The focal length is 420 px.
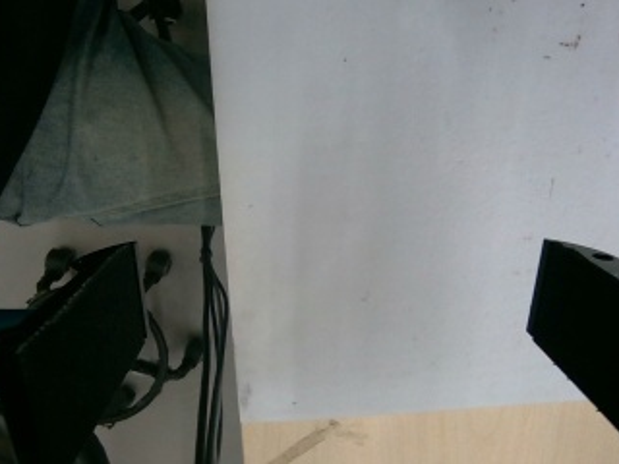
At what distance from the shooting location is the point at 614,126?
1.000 feet

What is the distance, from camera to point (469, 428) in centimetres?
37.7

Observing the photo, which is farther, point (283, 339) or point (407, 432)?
point (407, 432)

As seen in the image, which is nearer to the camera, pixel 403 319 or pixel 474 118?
pixel 474 118

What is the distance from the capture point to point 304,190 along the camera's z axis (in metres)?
0.29

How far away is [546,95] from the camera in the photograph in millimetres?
295

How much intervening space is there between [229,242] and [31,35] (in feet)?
0.68

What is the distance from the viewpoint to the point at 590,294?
83 millimetres

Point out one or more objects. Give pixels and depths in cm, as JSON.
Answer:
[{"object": "bare wooden table", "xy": [424, 439], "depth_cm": 37.5}]

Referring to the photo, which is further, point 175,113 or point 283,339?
point 175,113

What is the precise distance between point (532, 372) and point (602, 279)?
31.0 centimetres

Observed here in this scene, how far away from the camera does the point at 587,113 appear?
11.83 inches

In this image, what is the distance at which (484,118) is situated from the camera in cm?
29.4

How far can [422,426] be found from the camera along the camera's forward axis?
372 millimetres

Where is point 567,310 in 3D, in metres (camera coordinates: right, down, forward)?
(0.054, 0.016, 0.089)

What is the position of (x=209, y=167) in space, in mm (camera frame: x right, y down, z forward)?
(-92, -60, 382)

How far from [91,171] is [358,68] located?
0.772 feet

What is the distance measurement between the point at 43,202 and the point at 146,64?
15.1 centimetres
